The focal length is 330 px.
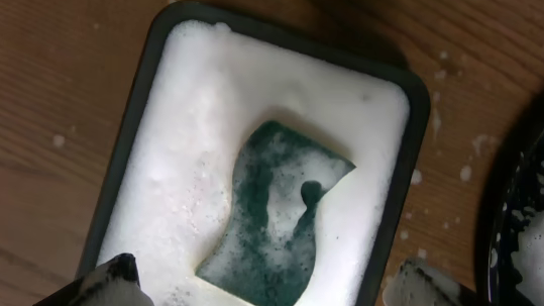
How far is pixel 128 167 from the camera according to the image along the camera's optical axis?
0.214m

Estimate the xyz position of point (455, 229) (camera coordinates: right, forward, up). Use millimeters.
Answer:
(146, 258, -61)

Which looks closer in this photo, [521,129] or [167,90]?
[167,90]

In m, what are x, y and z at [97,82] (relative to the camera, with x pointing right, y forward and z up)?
(-0.127, 0.237, 0.051)

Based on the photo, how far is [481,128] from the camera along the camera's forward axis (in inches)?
10.20

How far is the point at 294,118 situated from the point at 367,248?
10.4 centimetres

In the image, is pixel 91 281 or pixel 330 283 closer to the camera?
pixel 91 281

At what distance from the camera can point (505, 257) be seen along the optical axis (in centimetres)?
25.2

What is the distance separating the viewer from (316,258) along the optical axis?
22.2 cm

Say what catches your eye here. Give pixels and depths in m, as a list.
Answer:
- green sponge (277,217): 0.213 m
- dark-rimmed rectangular tray (135,126): 0.214 m

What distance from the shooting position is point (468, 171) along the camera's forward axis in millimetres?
258

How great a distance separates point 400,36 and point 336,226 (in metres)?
0.153

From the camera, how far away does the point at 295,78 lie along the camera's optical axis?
8.84 inches

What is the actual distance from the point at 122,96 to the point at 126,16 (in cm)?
5.8

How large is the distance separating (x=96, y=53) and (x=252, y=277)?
0.634 ft

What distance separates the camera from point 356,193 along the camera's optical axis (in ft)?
0.740

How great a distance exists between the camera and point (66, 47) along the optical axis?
0.771 feet
